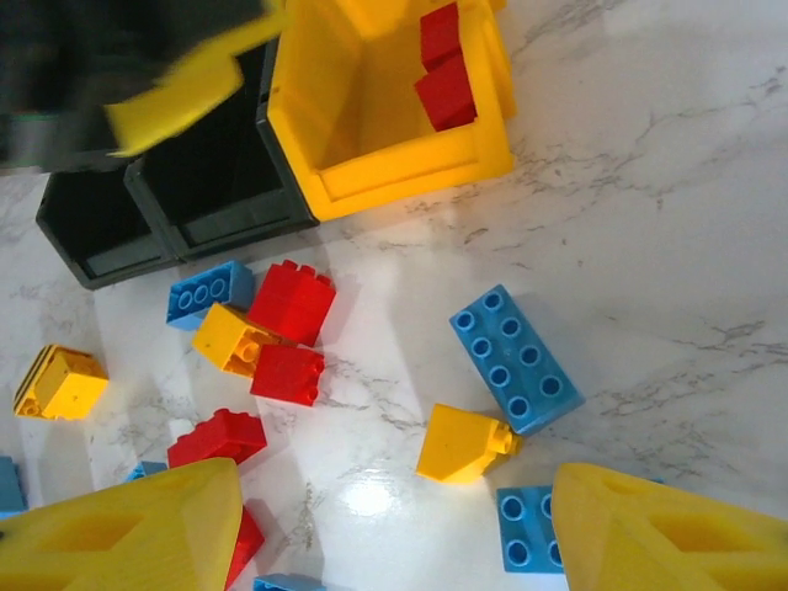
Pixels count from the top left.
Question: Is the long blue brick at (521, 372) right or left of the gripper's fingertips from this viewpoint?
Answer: Right

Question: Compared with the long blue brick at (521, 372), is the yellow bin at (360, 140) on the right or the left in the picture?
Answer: Left

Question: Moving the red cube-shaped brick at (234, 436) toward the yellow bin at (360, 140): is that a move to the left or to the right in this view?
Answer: Right

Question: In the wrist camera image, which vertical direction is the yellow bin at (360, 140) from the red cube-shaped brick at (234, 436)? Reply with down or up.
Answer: Up

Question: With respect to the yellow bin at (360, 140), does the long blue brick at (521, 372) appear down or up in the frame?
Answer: Down

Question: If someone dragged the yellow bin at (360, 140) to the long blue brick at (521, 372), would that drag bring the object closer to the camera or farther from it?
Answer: Closer

